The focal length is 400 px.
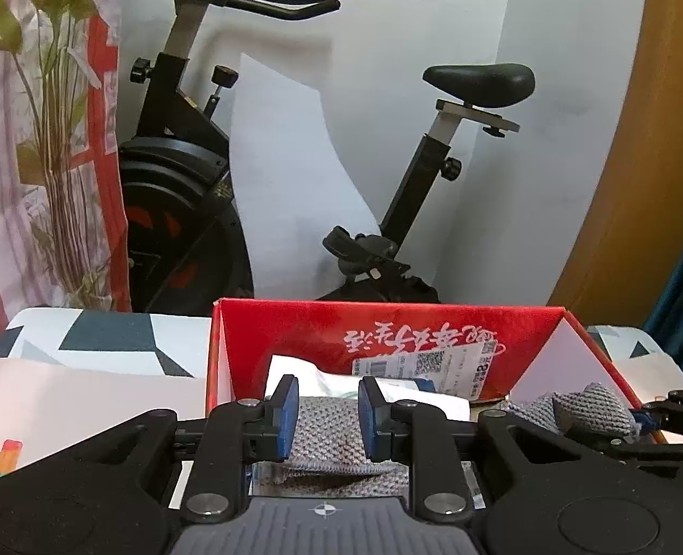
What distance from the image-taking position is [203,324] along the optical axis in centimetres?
42.8

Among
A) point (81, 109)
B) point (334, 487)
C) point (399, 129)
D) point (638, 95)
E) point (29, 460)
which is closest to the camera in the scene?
point (334, 487)

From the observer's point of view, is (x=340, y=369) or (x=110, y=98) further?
(x=110, y=98)

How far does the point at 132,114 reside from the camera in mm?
728

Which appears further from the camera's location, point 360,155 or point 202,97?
point 360,155

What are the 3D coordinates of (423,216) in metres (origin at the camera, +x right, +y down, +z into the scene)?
(0.256, -0.191, 1.240)

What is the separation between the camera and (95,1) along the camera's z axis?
39.9 centimetres

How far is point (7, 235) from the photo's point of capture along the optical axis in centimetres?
33.8

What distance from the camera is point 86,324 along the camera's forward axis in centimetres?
38.3

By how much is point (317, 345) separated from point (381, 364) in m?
0.058

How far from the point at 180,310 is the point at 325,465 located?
839 millimetres

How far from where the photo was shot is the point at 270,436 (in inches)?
3.63

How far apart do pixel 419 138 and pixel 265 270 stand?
62.6 cm

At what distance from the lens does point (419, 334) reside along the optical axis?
12.03 inches

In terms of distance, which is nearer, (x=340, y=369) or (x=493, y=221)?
(x=340, y=369)

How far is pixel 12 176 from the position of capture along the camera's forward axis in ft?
1.085

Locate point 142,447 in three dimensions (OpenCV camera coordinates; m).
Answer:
(-0.042, 0.036, 0.072)

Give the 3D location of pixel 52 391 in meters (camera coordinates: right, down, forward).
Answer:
(-0.270, 0.105, 0.297)

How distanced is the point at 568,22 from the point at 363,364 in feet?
2.951

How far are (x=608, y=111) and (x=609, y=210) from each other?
194 millimetres

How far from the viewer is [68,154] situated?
1.479ft

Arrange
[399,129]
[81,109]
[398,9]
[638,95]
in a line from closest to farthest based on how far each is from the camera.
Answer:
[81,109] < [638,95] < [398,9] < [399,129]

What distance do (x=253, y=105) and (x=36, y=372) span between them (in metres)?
0.644
